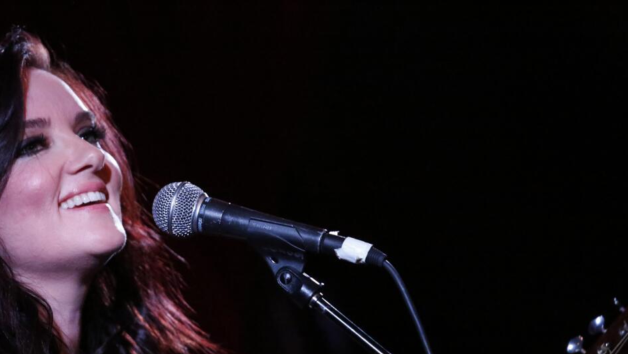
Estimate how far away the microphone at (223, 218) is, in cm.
490.4
